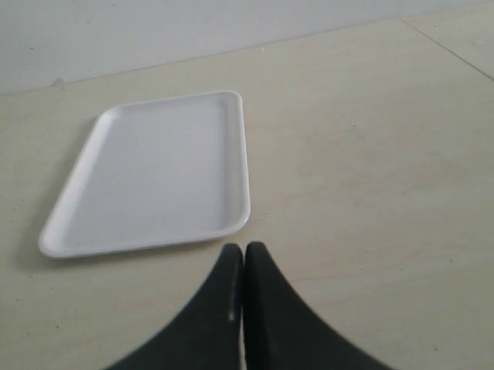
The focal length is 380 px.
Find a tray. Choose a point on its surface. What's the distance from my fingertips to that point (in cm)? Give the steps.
Where the fingertips would meet: pixel (243, 269), depth ≈ 12.0 cm
Tray: pixel (158, 177), depth ≈ 40.9 cm
Ahead = object depth − fingertip depth = 40.9 − 12.0 = 28.9 cm
Right of the fingertips ≈ -9.2 cm
Down from the fingertips ≈ -2.3 cm
Total distance = √(ahead² + right² + down²) = √(28.9² + (-9.2)² + (-2.3)²) = 30.4 cm
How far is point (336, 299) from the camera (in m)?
0.275
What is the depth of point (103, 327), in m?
0.282
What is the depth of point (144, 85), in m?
0.589
